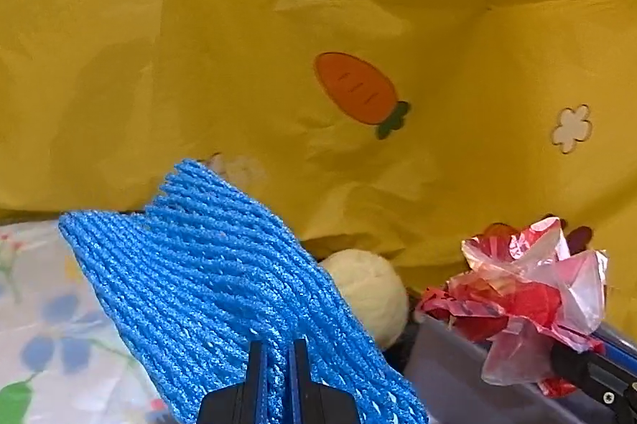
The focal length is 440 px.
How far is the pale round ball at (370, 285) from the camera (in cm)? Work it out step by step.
Real size ≈ 12.5 cm
Edges: (346, 249), (401, 331)
Apparent size = √((401 - 346)² + (331 - 249)²) = 99 px
Depth = focal length × real size / apparent size = 440 × 12.5 / 99 = 55.6 cm
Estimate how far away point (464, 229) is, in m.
0.617
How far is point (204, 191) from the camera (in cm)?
16.5
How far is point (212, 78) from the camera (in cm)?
41.7
